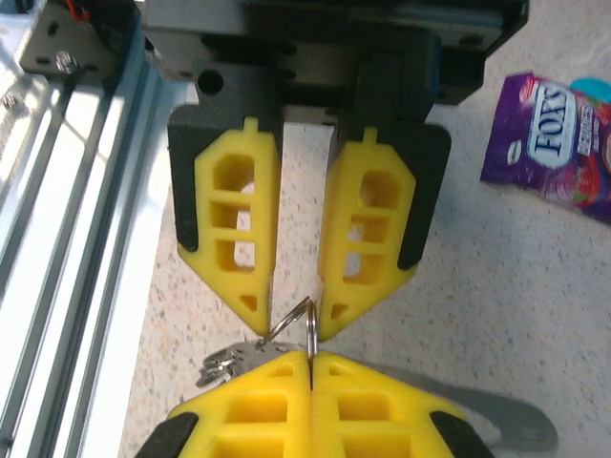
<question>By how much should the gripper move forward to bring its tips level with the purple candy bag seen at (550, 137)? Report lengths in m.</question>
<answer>About 0.251 meters.</answer>
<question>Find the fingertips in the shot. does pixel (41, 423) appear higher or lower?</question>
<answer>Lower.</answer>
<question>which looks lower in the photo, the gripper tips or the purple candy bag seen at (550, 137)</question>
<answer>The gripper tips.</answer>
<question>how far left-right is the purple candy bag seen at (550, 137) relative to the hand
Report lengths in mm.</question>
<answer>Right 204 millimeters.</answer>
